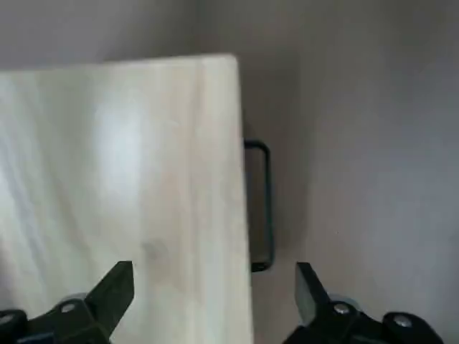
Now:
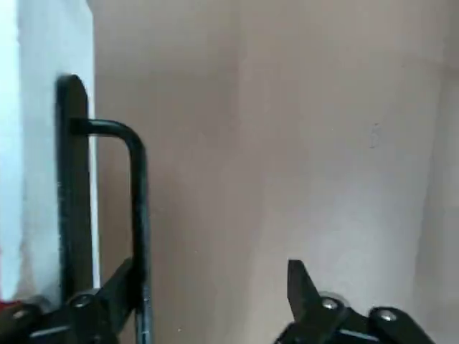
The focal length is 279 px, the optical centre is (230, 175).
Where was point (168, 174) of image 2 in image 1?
[340, 144]
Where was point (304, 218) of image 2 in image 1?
[425, 174]
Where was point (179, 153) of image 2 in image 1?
[348, 131]
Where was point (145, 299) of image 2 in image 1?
moved
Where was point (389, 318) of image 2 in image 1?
on the gripper
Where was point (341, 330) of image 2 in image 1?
on the gripper
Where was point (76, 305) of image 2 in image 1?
on the gripper
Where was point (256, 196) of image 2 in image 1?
[394, 158]
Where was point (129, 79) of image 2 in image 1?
[321, 83]
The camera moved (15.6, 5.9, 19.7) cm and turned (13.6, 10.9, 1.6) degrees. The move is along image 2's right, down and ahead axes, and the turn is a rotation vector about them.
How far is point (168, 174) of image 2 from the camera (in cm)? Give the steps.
Same point in image 1: (340, 144)
Lens distortion: small
With the camera's turn undone = (340, 144) rotated by (-13.6, -10.9, -1.6) degrees = (282, 208)
Parallax in x = 282 - 168 = 114 px
Pixels from centre = 282 - 230 = 52 px
Depth = (focal length * move right - pixels from centre * move ahead) / parallax = (279 * 15.6 - 52 * 19.7) / 114 = (4352.4 - 1024.4) / 114 = 3328 / 114 = 29.2 cm
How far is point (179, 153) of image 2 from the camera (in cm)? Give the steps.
Same point in image 1: (348, 131)
Lens distortion: small
With the camera's turn undone = (348, 131) rotated by (-13.6, -10.9, -1.6) degrees = (288, 196)
Parallax in x = 288 - 179 = 109 px
Pixels from centre = 288 - 230 = 58 px
Depth = (focal length * move right - pixels from centre * move ahead) / parallax = (279 * 15.6 - 58 * 19.7) / 109 = (4352.4 - 1142.6) / 109 = 3209.8 / 109 = 29.4 cm
